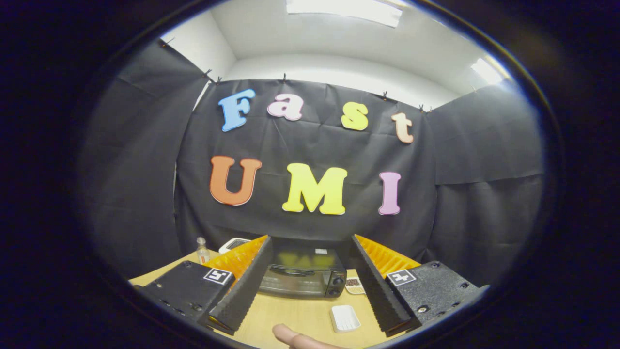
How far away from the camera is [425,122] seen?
105.8 centimetres

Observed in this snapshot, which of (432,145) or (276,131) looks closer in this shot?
(276,131)

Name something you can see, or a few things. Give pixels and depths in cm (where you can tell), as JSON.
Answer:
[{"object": "white gadget", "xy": [233, 244]}, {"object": "small dish", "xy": [355, 286], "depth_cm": 51.5}, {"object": "little bottle", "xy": [203, 251], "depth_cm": 45.6}, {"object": "toaster oven", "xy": [302, 274], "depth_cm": 39.7}]

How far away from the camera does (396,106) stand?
1.07 meters

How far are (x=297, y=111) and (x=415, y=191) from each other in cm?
100.2

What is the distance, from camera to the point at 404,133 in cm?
99.9

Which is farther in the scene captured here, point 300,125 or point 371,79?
point 371,79

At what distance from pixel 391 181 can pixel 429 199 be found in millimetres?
404

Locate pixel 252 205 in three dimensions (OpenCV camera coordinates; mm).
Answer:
(-339, 178, 790)

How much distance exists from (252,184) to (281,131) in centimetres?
39.7

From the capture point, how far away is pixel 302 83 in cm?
96.1

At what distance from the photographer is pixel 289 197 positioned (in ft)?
2.73

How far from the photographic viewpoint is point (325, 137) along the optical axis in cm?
92.1

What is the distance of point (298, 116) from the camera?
35.86 inches

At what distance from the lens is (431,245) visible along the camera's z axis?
0.78 metres

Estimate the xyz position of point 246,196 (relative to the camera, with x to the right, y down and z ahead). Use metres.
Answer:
(-0.371, 0.122, 0.794)

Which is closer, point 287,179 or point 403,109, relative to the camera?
point 287,179

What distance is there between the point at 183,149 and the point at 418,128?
5.852 feet
